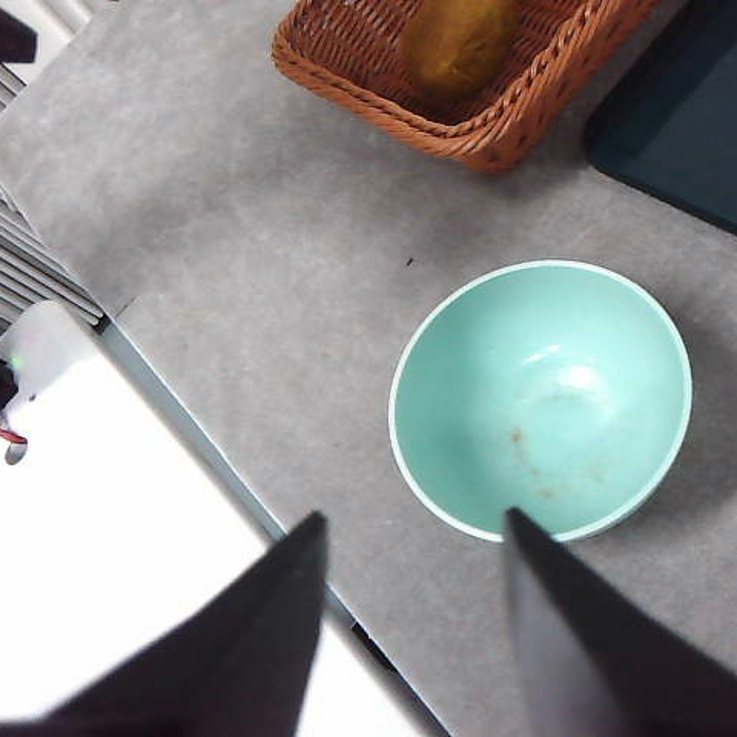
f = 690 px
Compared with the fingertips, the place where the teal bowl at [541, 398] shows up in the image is higher.
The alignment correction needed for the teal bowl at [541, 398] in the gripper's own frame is 61 millimetres right and 60 millimetres down.
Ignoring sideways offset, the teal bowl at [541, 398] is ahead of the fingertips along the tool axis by 196 millimetres.
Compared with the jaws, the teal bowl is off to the right.
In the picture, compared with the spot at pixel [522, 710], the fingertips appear higher.
